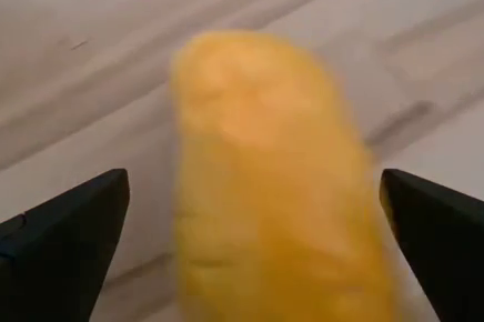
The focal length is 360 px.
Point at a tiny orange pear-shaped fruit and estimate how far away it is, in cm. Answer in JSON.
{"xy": [282, 257], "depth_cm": 8.0}
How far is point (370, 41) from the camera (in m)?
0.144
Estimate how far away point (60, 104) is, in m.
0.140
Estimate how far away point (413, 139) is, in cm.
13.2
